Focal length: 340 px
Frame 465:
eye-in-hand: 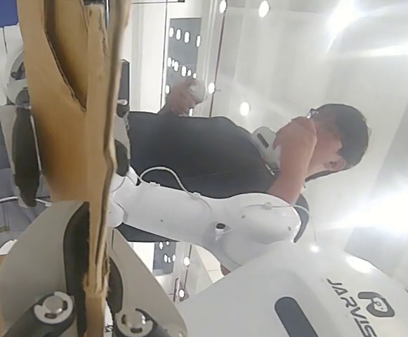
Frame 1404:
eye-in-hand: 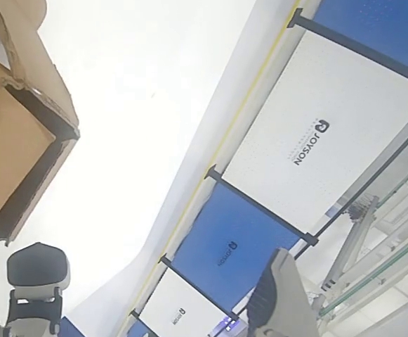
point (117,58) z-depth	33 centimetres.
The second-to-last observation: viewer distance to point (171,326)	9 centimetres.
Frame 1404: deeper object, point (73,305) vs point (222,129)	Point (222,129).
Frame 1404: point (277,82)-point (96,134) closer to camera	Point (96,134).
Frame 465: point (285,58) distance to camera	696 centimetres.
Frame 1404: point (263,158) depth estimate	343 centimetres.
